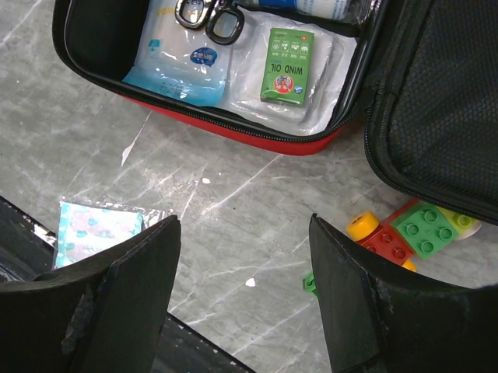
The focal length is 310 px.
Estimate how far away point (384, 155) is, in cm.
18.1
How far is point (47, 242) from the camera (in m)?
0.32
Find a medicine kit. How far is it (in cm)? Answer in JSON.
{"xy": [405, 67], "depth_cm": 17.6}
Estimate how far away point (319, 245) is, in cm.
12.3
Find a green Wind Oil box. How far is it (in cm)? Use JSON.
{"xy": [289, 54], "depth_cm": 24.0}
